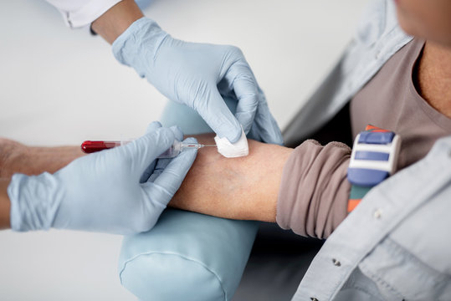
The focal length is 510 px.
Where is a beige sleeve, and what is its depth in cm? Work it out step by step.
Pixel: (314, 189)
Endpoints: (302, 235), (327, 144)
Span in pixels = sqrt((327 - 302)**2 + (235 - 144)**2) = 94 px
Real span ~ 9.8 cm
Distance = focal length * real span / span in pixels = 510 * 9.8 / 94 = 53.2 cm
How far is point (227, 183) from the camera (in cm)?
57.8
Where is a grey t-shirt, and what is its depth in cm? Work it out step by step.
Pixel: (330, 161)
Endpoints: (281, 227), (423, 41)
Span in pixels = sqrt((423 - 281)**2 + (227 - 41)**2) = 234 px
Real span ~ 24.9 cm
Distance = focal length * real span / span in pixels = 510 * 24.9 / 234 = 54.3 cm
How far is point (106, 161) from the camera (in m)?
0.532
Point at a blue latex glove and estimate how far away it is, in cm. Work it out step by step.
Pixel: (103, 188)
Endpoints: (11, 215), (192, 163)
Span in pixels = sqrt((192 - 11)**2 + (215 - 163)**2) = 188 px
Real span ~ 19.2 cm
Distance = focal length * real span / span in pixels = 510 * 19.2 / 188 = 52.1 cm
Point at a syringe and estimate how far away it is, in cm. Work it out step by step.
Pixel: (165, 155)
Endpoints: (81, 146), (215, 146)
Span in pixels = 215 - 81 = 134 px
Real span ~ 15.0 cm
Distance = focal length * real span / span in pixels = 510 * 15.0 / 134 = 57.1 cm
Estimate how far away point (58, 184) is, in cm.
51.7
